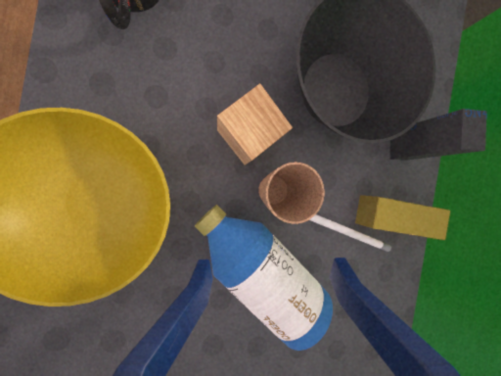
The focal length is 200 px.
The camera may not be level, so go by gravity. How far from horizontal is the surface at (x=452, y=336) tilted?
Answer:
90°
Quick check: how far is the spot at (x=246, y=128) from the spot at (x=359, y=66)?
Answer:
18.9 cm
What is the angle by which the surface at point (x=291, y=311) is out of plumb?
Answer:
87°
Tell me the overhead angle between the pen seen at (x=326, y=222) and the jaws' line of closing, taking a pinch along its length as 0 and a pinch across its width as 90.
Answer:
23°
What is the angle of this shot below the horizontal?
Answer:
80°
